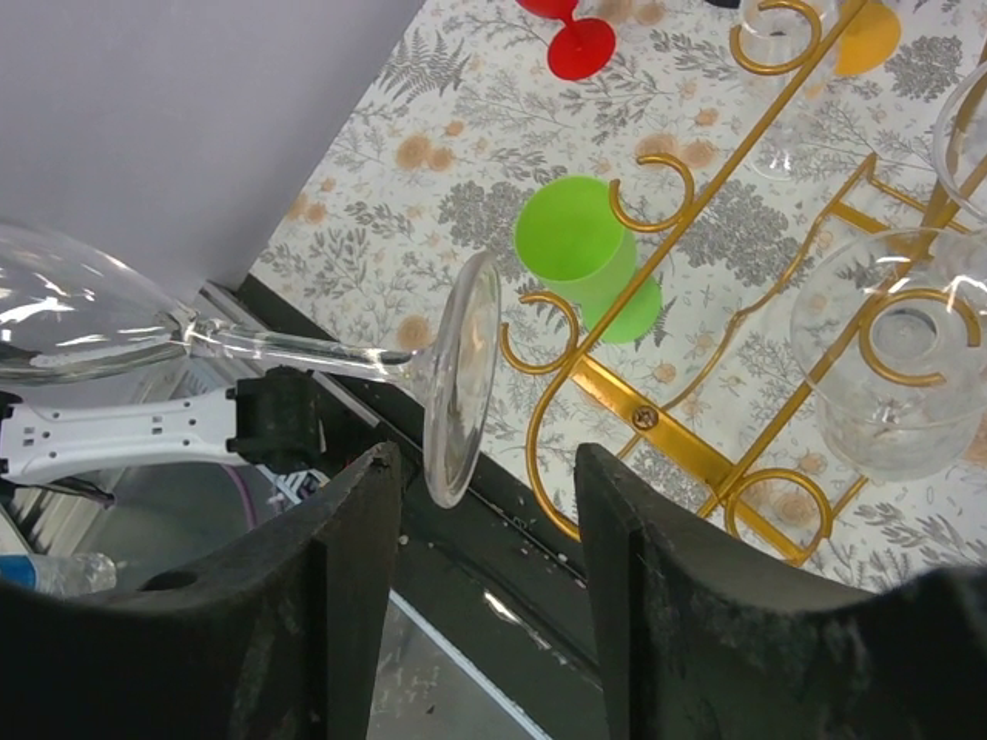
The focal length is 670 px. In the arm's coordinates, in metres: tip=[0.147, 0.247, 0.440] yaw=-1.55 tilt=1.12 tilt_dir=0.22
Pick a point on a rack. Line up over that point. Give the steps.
Rack: at (727, 477)
Spot straight below the gripper: (692, 501)
Gap right in the picture ≈ 0.045 m
Gap up in the picture ≈ 0.001 m
Picture right, in the arm's axes = (cos(yaw), sin(yaw)) = (cos(-1.55), sin(-1.55)) = (0.021, -1.000)
Picture up, in the arm's axes = (-sin(yaw), cos(yaw)) = (1.000, 0.021)
Move = gap right * picture right + gap up * picture up = 0.045 * (0.021, -1.000) + 0.001 * (1.000, 0.021) = (0.002, -0.045) m
Target = tip + move = (0.147, 0.247) + (0.002, -0.045) = (0.149, 0.202) m
Length of the move = sqrt(0.002^2 + (-0.045)^2) = 0.045 m
Lined up to begin with (within 0.02 m)? 0.045 >= 0.02, so no
